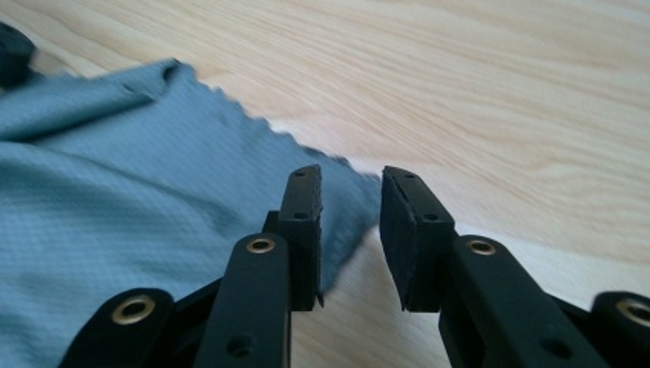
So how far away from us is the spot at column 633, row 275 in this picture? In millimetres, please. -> The depth is 111 millimetres.
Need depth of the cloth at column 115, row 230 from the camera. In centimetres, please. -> Roughly 11.9 centimetres.
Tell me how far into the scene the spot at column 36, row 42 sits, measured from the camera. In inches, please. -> I'd estimate 7.2 inches.
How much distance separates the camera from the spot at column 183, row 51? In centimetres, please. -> Approximately 17.4 centimetres.
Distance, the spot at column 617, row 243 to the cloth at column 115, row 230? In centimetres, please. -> Around 17.9 centimetres, point to point.
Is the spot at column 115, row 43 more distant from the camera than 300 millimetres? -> No.
